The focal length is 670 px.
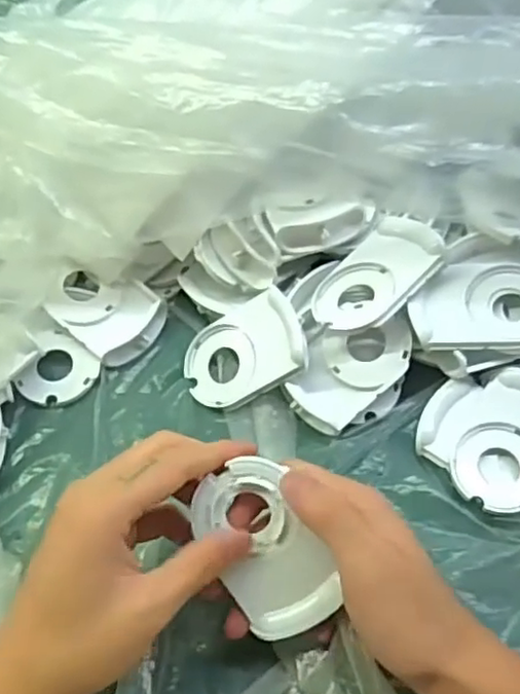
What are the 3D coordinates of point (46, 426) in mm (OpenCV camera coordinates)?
(-134, 50, 423)

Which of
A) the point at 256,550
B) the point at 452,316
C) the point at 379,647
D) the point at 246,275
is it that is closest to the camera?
the point at 379,647

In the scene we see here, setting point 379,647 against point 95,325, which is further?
point 95,325

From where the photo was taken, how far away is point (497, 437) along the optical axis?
14.91 inches

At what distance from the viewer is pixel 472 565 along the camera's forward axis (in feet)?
1.127

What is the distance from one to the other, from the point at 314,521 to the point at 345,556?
0.062 feet

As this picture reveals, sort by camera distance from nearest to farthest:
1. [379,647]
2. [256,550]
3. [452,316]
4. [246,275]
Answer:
[379,647]
[256,550]
[452,316]
[246,275]

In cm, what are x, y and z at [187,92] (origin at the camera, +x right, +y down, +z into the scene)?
(-3.8, -13.5, 36.3)

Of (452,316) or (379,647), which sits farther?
(452,316)

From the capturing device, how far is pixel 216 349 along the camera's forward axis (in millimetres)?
431

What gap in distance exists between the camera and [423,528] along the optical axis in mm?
364

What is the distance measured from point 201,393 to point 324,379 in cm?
7.8

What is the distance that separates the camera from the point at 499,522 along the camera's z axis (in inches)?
14.21

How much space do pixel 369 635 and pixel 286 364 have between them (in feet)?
0.561

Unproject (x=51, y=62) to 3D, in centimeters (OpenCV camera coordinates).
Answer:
(-11.6, -15.9, 38.5)

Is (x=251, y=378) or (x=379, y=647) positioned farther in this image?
(x=251, y=378)

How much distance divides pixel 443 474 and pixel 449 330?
8.3 centimetres

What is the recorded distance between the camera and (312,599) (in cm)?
31.2

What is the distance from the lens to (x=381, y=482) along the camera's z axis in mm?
385

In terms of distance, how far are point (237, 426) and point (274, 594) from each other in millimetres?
116

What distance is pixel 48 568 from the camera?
26.9 centimetres

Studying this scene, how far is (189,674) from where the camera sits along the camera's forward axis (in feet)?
1.094

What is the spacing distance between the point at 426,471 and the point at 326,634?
4.50 inches
